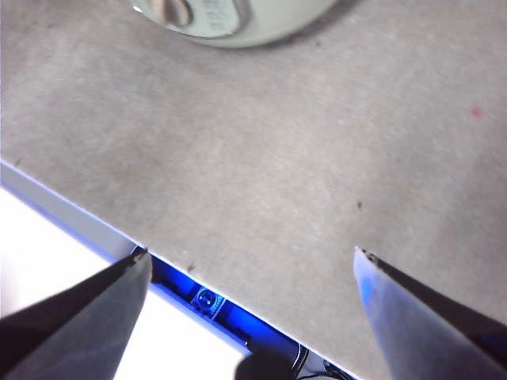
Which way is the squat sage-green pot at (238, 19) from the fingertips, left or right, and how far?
0.6 inches to the left
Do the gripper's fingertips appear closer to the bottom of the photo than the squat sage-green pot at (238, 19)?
yes
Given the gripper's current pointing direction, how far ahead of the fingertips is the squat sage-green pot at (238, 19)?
approx. 8.1 inches
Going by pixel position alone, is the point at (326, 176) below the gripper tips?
no
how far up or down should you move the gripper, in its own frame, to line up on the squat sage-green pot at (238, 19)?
3.8 inches up
